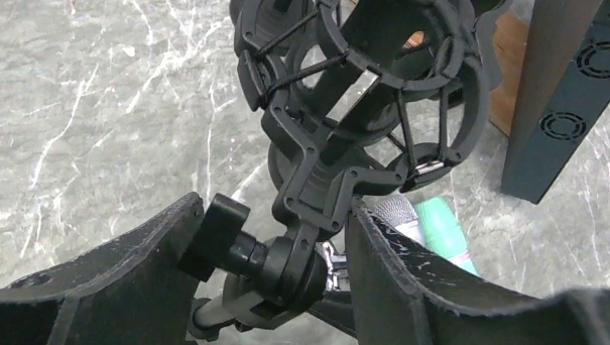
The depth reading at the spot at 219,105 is 44 cm.
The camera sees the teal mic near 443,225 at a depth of 44 cm.
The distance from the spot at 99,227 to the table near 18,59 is 17 cm.
